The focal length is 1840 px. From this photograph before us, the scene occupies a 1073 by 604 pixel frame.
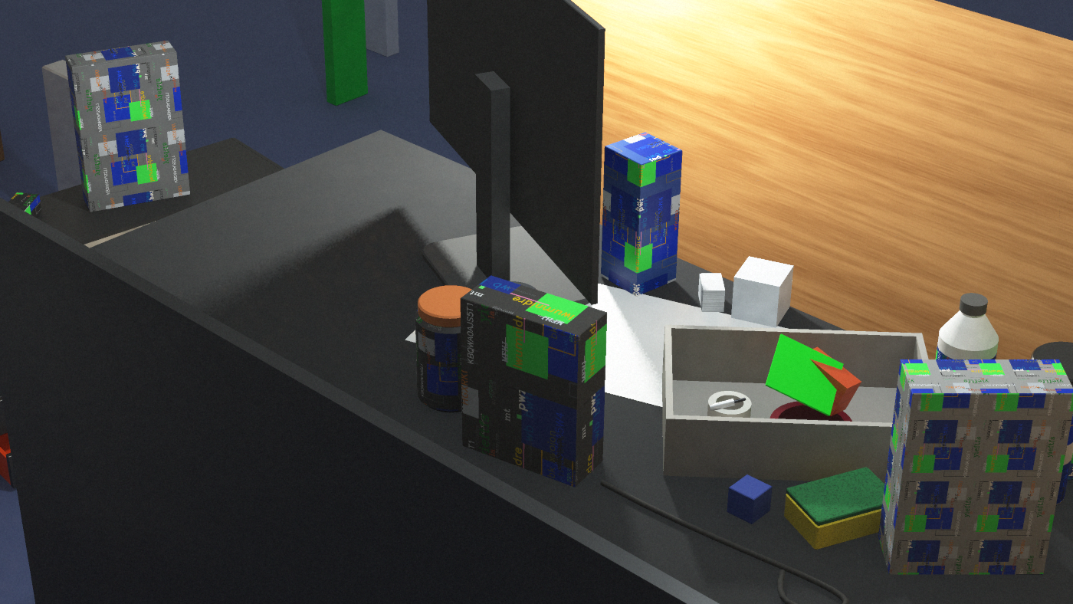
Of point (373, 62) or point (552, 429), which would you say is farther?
point (373, 62)

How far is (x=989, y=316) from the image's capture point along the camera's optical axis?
2.587m

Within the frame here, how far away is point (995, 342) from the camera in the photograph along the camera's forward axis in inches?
81.45

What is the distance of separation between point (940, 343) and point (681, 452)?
328 mm

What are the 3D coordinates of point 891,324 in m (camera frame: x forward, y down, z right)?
(2.717, 0.033, 0.524)

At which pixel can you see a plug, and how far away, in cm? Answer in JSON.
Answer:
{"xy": [725, 404], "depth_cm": 209.9}

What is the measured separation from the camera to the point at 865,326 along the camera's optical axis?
2.754m

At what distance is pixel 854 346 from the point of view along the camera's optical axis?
7.078 ft

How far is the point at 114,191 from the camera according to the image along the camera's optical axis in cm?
355.5

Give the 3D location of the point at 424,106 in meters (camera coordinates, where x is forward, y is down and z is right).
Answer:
(5.060, -0.537, -0.306)

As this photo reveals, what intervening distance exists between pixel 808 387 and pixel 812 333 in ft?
0.379

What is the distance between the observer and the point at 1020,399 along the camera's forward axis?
5.831 feet

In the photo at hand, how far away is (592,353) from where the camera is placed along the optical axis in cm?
195.5

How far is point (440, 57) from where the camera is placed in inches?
97.84

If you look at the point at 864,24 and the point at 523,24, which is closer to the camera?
the point at 523,24

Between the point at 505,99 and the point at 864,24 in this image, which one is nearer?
the point at 505,99

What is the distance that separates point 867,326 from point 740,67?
0.431m

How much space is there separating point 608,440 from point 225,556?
1.594 feet
